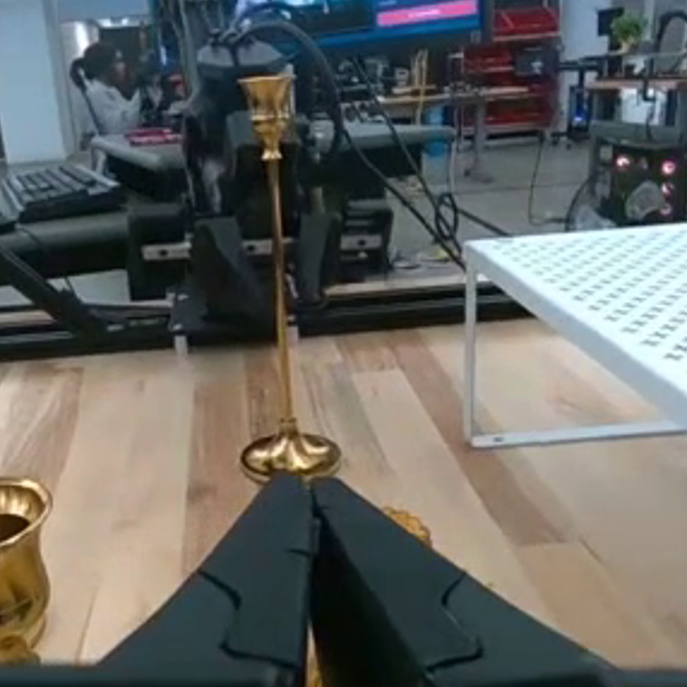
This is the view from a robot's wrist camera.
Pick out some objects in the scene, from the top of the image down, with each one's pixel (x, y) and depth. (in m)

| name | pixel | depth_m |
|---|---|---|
| green potted plant | [628, 30] | 3.655 |
| black keyboard | [66, 190] | 1.123 |

